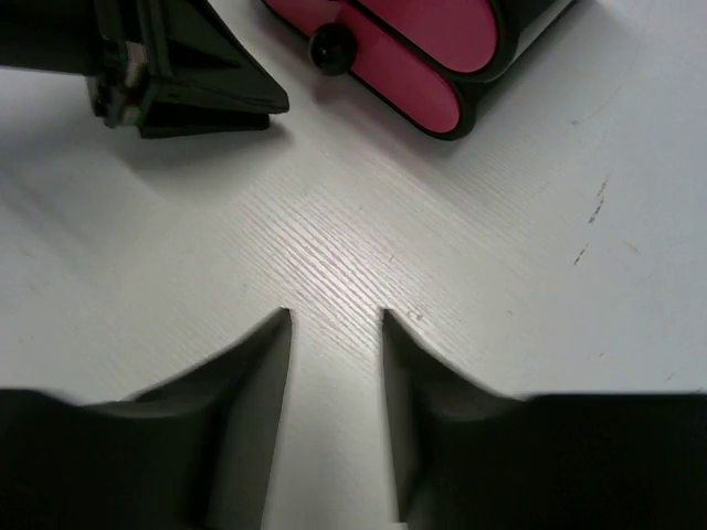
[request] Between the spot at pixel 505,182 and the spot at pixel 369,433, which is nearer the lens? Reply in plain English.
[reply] The spot at pixel 369,433, it seems.
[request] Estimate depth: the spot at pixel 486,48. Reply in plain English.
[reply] Roughly 7.9 inches.
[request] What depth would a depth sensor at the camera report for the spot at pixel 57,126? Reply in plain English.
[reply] About 11.1 inches.
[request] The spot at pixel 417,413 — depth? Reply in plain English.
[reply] Maybe 2.7 inches.
